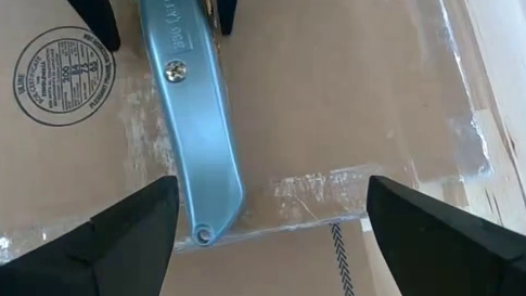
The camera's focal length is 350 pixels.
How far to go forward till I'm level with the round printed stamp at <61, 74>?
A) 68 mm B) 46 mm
A
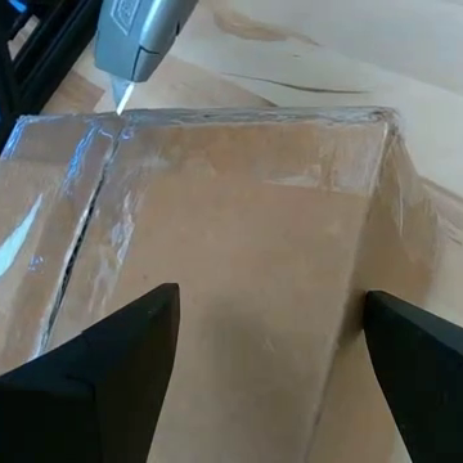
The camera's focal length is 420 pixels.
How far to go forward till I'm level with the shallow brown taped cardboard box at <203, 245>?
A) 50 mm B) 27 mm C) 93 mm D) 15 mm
B
